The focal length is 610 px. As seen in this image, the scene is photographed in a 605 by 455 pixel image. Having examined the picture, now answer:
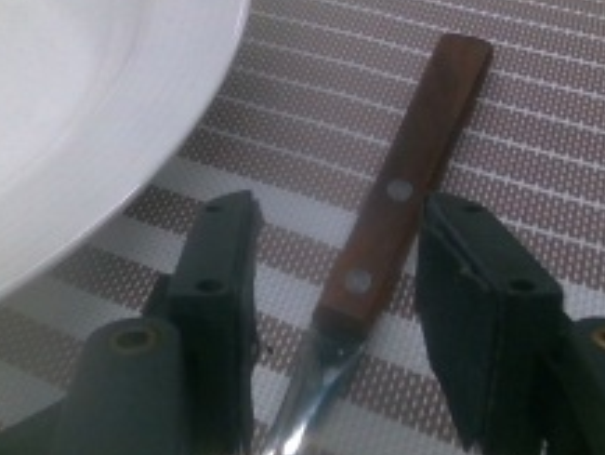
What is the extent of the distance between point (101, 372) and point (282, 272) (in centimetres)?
8.5

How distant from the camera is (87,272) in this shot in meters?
0.149

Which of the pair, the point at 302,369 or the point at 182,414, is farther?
the point at 302,369

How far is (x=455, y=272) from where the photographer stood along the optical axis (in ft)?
0.278

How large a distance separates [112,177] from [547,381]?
0.289ft

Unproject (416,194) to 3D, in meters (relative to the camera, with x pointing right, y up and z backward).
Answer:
(0.028, 0.008, -0.149)

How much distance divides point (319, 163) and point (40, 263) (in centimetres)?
8.0

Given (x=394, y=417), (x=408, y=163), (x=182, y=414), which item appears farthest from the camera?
(x=408, y=163)

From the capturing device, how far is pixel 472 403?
81 mm

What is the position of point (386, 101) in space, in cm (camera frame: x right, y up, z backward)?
(2.4, 3.7, -17.6)

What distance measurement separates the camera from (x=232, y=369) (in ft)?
0.250

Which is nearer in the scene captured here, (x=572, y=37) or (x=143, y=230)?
(x=143, y=230)

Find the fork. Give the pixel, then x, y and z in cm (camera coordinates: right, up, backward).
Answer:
[397, 196], at (2.3, 0.8, -14.8)

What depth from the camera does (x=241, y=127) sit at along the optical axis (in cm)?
17.3

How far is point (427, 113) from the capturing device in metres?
0.162

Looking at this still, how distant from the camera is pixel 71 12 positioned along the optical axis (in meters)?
0.188

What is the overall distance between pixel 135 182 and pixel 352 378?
0.061 m

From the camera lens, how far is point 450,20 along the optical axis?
0.638ft
